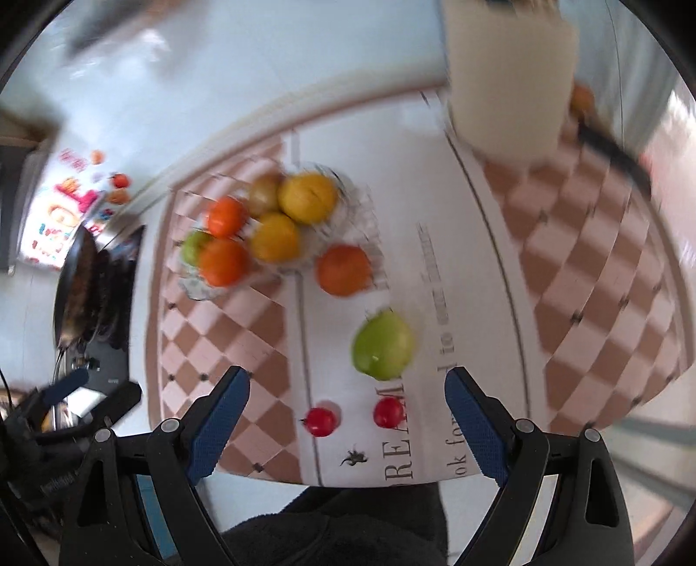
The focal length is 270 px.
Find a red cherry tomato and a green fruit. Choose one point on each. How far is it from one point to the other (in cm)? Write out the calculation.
Red cherry tomato: at (390, 413), depth ≈ 22.7 cm
Green fruit: at (385, 345), depth ≈ 22.1 cm
Gap in the image plane ≈ 6.7 cm
Depth gap = 22.7 - 22.1 = 0.6 cm
Distance = sqrt(gap in the image plane^2 + depth gap^2) = sqrt(6.7^2 + 0.6^2) = 6.7 cm
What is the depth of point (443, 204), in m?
0.282
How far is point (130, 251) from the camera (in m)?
0.497
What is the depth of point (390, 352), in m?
0.219
